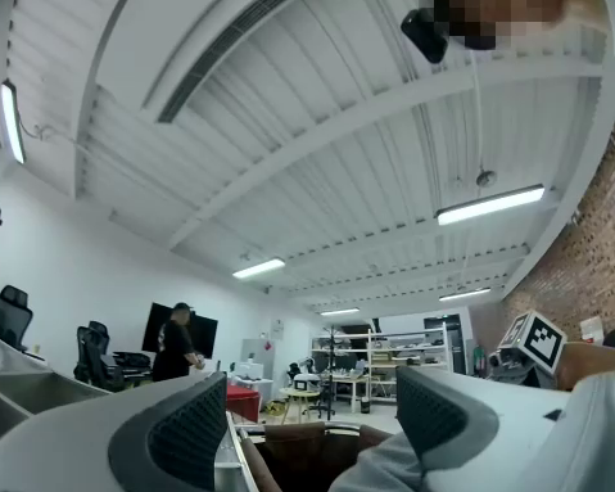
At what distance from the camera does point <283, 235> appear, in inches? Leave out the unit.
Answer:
119.5
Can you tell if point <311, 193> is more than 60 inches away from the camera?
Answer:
Yes
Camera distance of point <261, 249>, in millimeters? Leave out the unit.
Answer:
3441
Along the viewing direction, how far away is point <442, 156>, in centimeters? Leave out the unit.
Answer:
159.5
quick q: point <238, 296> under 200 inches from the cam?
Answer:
Yes
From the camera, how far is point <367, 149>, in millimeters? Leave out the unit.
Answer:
1703
